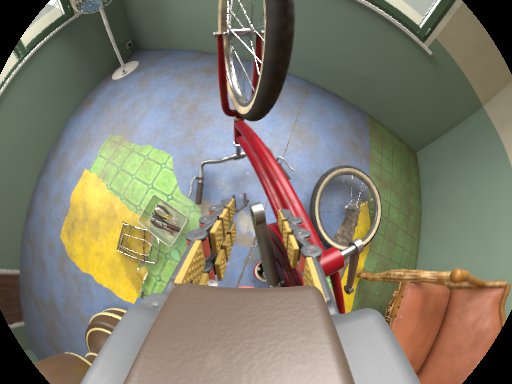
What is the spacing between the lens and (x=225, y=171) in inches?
34.50

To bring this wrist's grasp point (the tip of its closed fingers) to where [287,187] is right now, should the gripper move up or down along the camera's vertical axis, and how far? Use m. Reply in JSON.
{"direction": "up", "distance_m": 0.042}

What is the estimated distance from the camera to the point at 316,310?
0.074 ft

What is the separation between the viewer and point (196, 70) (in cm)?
109.9

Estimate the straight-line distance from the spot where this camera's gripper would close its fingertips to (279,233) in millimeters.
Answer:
53

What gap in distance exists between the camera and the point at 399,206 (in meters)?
0.987

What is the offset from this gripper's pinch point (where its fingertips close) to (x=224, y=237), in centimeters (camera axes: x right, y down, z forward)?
(-2.9, 0.8, -1.7)

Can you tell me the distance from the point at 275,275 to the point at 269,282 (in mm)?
17

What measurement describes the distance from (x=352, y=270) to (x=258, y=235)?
0.233 m

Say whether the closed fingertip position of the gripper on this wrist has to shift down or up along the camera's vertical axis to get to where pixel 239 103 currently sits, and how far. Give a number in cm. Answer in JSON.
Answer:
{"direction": "up", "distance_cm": 28.7}

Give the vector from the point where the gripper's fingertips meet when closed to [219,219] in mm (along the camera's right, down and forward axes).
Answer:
(-29, -11, -35)

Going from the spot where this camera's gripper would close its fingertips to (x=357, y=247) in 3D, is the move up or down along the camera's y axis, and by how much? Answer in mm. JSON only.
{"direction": "down", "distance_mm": 67}

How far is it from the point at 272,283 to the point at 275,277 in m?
0.012

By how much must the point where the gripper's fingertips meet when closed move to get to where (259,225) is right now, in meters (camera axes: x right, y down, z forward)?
(0.003, 0.006, 0.027)

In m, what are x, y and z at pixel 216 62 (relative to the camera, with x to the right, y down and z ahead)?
(-0.346, -1.135, 1.157)

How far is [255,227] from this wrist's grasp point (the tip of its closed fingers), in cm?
3.2

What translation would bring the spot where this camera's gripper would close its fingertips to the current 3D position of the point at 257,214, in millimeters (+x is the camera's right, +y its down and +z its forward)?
(1, -8, 19)

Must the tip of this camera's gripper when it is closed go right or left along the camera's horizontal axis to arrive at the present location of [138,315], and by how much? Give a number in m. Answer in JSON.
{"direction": "left", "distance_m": 0.038}

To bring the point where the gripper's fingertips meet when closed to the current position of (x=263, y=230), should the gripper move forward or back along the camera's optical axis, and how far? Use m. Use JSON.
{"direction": "forward", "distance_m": 0.030}

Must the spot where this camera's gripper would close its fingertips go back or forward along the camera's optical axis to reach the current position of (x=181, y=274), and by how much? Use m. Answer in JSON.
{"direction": "back", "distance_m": 0.102}
